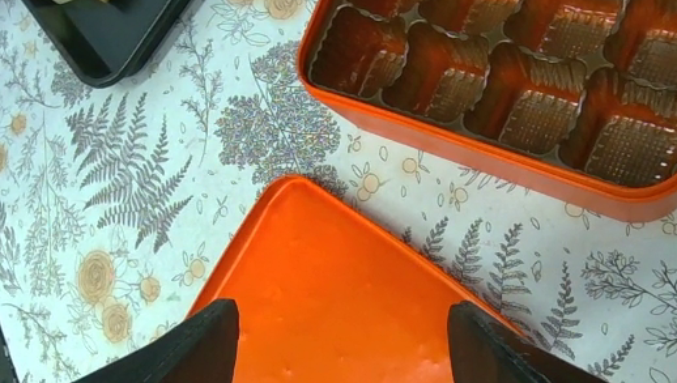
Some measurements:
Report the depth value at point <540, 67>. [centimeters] ~25.8 cm
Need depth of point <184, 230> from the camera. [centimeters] ~38.0 cm
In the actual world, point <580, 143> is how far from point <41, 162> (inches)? ~16.3 in
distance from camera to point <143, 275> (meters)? ~0.391 m
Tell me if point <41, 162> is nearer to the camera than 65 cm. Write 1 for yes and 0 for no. 1
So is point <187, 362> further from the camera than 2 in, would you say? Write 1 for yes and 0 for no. 1
